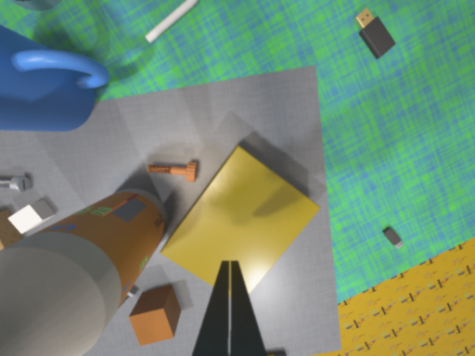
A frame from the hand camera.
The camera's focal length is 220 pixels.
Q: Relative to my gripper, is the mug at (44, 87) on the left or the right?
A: left
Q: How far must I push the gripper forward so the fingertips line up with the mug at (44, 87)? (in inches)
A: 0.8
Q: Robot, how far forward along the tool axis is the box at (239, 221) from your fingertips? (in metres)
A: 0.050
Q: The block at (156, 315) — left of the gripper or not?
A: Yes.
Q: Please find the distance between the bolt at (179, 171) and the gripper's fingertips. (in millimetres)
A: 100
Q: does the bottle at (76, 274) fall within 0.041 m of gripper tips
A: No.
